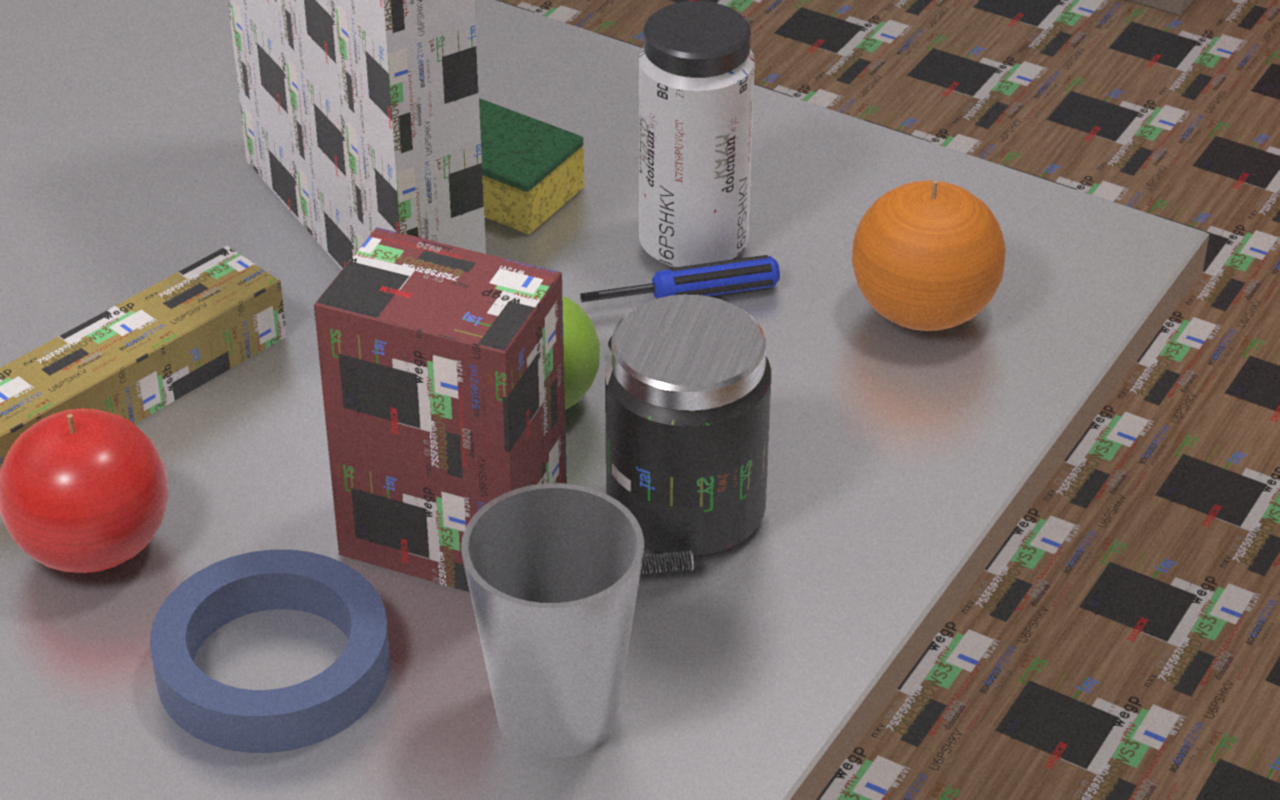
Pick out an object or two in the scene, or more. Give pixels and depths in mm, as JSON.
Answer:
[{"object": "box", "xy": [436, 396], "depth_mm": 1177}]

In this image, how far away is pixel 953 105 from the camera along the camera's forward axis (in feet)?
9.91

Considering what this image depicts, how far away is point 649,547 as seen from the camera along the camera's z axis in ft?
4.15

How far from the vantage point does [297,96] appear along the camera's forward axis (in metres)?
1.41

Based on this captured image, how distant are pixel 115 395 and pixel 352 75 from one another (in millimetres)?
203

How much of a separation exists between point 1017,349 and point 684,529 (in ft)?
0.81

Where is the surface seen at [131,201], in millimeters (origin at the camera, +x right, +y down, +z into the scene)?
(-292, -114, 1498)

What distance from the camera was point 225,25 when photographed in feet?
5.39

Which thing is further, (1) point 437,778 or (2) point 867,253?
(2) point 867,253

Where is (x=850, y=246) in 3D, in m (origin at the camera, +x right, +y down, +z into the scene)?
(0.118, -0.086, 1.465)

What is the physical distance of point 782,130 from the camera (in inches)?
61.20

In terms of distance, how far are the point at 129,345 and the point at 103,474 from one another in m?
0.13

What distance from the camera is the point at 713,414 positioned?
1.21 m

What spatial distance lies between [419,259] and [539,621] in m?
0.19

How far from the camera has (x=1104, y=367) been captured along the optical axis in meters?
1.38

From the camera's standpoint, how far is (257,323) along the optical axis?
1379 mm

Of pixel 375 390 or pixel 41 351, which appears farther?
pixel 41 351

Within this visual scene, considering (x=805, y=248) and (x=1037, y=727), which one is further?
(x=1037, y=727)
